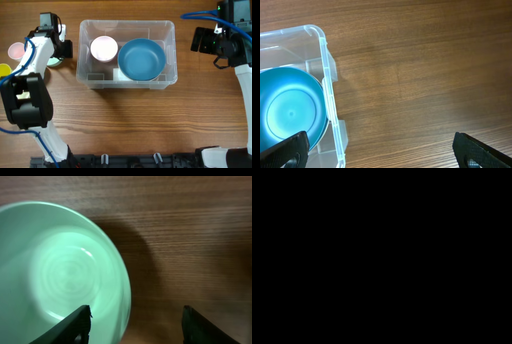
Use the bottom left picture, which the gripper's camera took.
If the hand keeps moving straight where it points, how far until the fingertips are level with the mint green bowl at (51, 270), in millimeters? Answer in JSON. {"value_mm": 57}
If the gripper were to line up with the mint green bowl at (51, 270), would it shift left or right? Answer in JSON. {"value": "left"}
